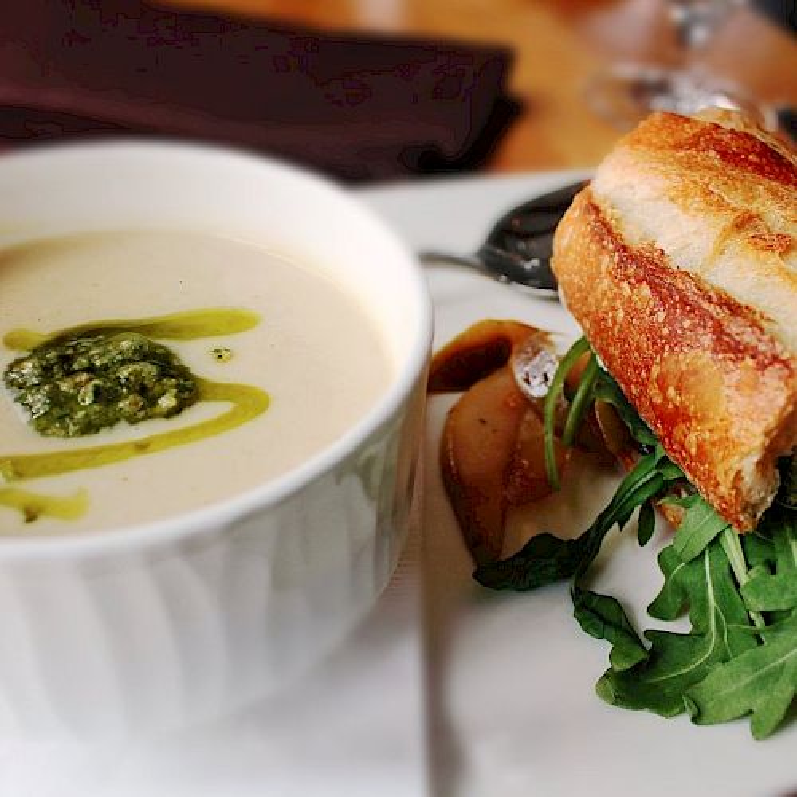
[request] At what distance from the camera does the silver spoon appear? Answer in m. Answer in JSON.
[reply] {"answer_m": 0.505}
